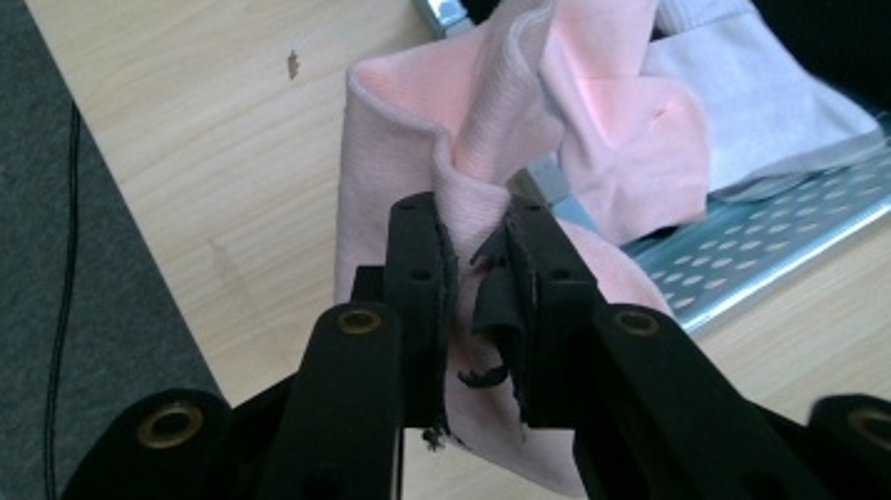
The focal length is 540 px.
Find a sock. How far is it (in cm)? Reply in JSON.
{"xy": [785, 128], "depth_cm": 26.1}
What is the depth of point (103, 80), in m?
0.290
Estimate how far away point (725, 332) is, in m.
0.283
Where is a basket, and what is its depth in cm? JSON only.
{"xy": [723, 254], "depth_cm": 24.0}
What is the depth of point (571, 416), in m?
0.081
